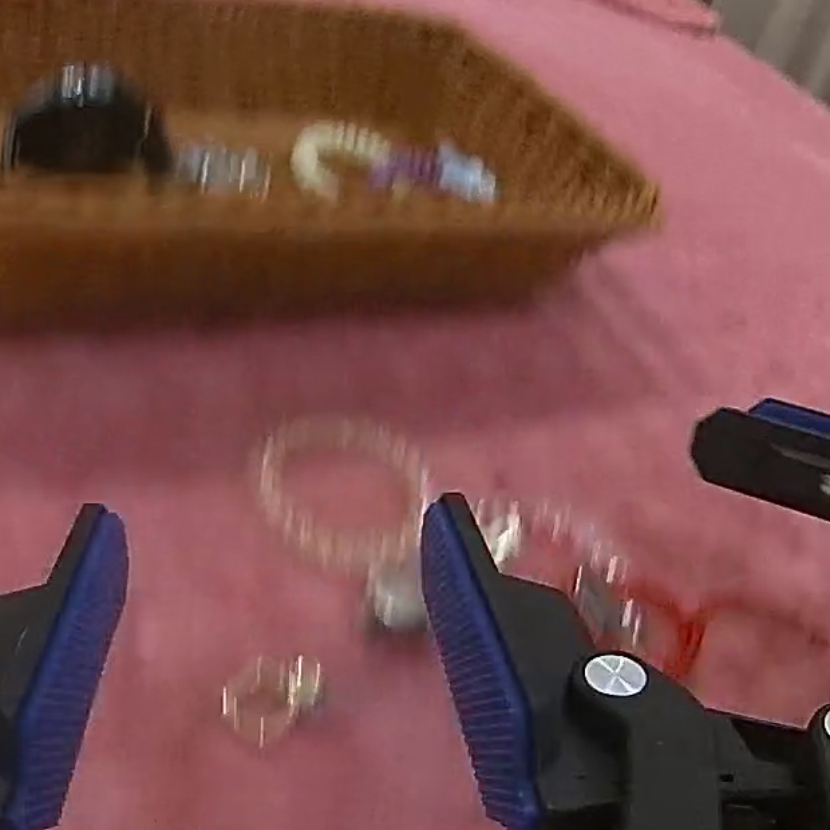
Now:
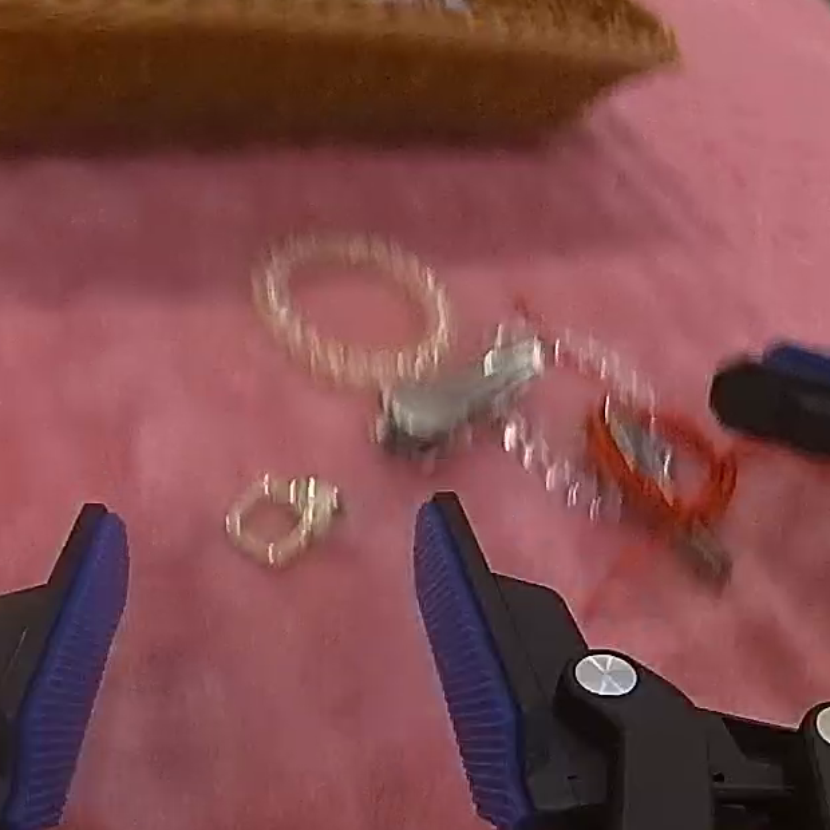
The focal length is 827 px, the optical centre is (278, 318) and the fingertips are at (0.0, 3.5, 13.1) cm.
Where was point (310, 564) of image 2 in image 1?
[296, 745]
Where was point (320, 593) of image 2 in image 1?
[306, 772]
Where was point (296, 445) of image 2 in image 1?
[286, 628]
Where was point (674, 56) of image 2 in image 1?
[657, 216]
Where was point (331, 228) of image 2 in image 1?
[323, 409]
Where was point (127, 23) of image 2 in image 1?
[129, 234]
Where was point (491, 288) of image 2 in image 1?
[473, 464]
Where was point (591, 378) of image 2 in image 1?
[565, 551]
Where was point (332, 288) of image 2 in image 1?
[323, 471]
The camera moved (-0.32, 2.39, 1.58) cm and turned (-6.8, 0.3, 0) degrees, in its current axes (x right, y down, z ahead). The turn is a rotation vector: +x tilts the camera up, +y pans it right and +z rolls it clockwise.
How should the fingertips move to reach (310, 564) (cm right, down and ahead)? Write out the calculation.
Match in image 1: (296, 745)
Lens distortion: too large to triangulate
Estimated depth ≈ 15.7 cm
Right of the camera = (x − centre x) × depth ÷ focal length = (310 − 278) × 15.7 ÷ 827 = 0.6 cm
Down from the camera = (y − centre y) × depth ÷ focal length = (564 − 318) × 15.7 ÷ 827 = 4.7 cm
From the fingertips = (right, down, depth) − fingertips = (0.6, 4.7, 15.7) − (0.0, 3.5, 13.1) = (0.6, 1.2, 2.6) cm
Between the fingers? no
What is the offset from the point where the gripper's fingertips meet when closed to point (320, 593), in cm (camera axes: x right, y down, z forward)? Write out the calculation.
Match in image 1: (306, 772)
Lens distortion: too large to triangulate
Estimated depth ≈ 15.3 cm
Right of the camera ≈ 0.8 cm
Down from the camera ≈ 5.3 cm
From the fingertips = (right, down, depth) − fingertips = (0.8, 5.3, 15.3) − (0.0, 3.5, 13.1) = (0.8, 1.8, 2.2) cm
Between the fingers? no
